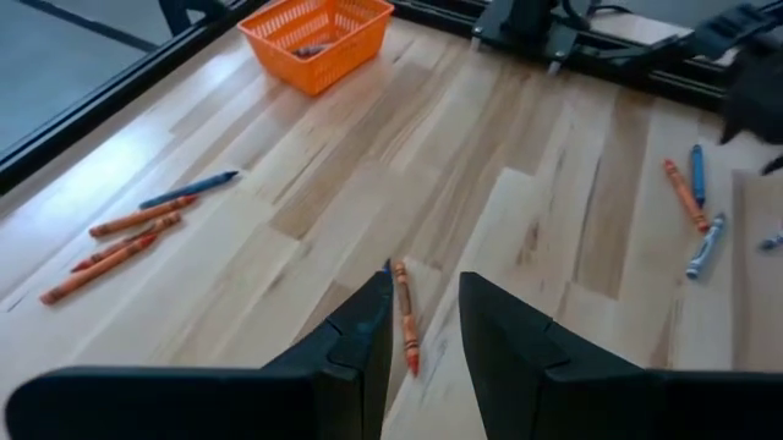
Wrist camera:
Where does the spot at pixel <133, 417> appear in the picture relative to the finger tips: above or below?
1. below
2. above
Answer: 1.
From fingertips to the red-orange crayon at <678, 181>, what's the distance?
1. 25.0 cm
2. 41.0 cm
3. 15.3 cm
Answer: 2.
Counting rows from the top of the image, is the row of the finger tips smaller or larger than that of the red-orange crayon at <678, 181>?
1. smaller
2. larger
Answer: 2.
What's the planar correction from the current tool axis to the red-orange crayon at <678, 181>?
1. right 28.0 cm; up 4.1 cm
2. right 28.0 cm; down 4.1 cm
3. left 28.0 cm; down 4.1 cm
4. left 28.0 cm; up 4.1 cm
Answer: 2.
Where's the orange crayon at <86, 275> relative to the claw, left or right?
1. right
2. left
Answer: 2.
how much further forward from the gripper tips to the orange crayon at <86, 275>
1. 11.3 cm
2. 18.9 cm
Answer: 2.
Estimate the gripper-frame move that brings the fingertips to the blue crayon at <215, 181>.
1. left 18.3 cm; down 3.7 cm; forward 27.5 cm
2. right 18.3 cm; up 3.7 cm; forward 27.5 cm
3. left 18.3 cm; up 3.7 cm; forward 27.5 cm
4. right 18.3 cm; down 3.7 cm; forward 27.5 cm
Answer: 1.
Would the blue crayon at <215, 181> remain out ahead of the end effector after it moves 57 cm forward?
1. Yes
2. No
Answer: 2.
